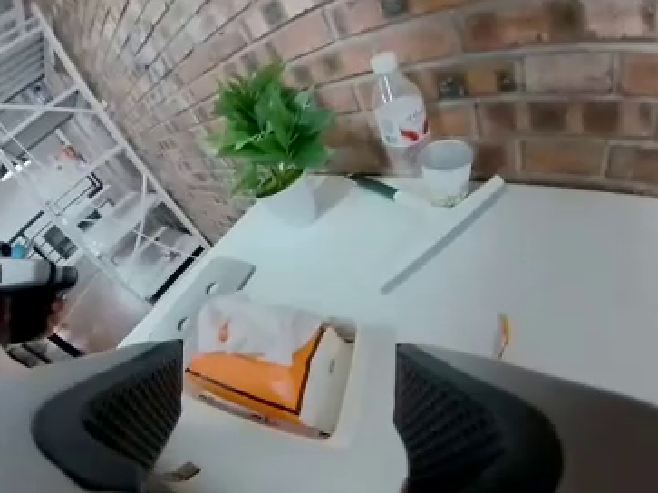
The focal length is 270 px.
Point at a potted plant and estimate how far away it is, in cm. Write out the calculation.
Location: (269, 135)
Edge pixels: (226, 127), (330, 152)
Span in the image = sqrt((330 - 226)^2 + (152 - 127)^2) = 107 px
Physical span: about 15.9 cm
Distance = focal length * physical span / span in the image = 270 * 15.9 / 107 = 40.1 cm
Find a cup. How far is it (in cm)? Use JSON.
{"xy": [446, 171], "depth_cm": 30.8}
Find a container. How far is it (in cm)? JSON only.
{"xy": [338, 381], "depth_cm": 24.9}
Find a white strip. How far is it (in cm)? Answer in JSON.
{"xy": [437, 231], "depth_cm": 32.7}
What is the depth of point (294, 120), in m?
0.390
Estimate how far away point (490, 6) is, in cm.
22.0
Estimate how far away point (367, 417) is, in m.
0.222
